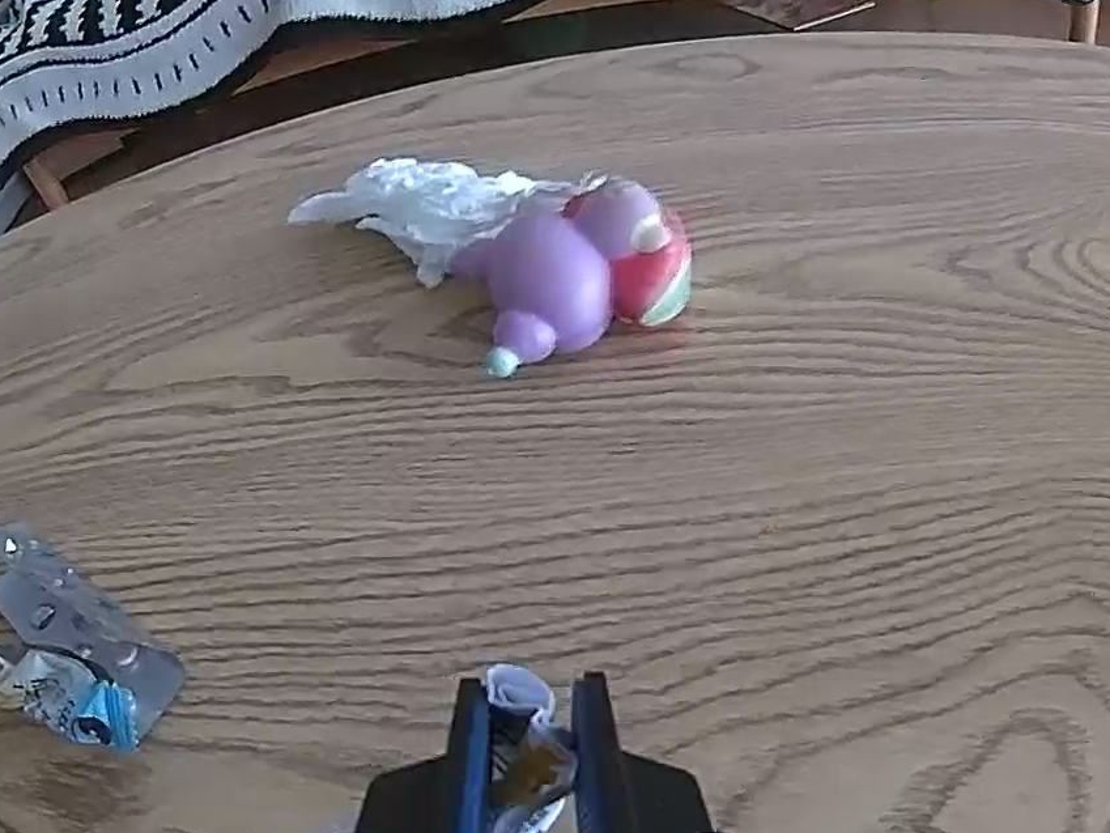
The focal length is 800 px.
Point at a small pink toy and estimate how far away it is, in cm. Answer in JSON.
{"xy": [604, 259], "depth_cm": 23.4}
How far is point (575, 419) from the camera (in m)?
0.24
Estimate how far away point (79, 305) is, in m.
0.36
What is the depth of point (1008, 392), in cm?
21.5
